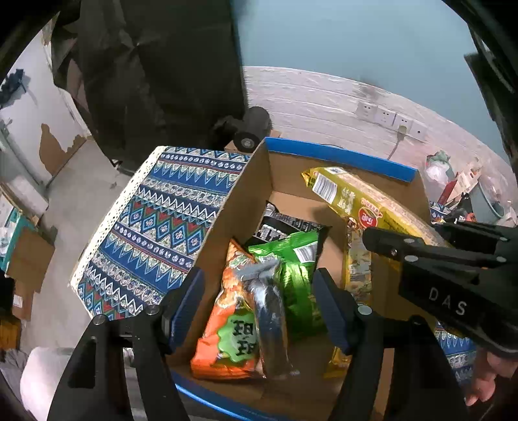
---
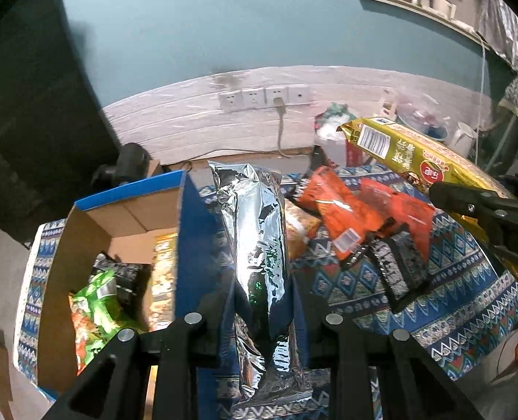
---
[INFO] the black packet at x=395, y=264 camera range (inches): 10.5
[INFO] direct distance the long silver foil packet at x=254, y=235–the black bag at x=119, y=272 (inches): 10.8
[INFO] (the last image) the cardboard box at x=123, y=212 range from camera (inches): 12.4
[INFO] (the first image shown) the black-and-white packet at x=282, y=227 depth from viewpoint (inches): 9.9
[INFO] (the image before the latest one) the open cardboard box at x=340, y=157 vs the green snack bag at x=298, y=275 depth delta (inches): 1.8
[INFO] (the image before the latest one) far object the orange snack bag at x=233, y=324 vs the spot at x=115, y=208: spot at x=115, y=208
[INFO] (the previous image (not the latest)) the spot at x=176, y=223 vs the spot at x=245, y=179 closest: spot at x=245, y=179
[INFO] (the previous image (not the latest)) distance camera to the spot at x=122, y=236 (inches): 12.6
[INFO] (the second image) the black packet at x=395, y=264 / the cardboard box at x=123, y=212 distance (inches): 16.4
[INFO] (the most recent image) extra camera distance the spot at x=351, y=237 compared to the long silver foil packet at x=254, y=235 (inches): 6.1
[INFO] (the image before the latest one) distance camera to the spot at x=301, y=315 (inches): 7.2
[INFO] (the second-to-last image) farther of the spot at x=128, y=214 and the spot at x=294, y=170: spot at x=128, y=214
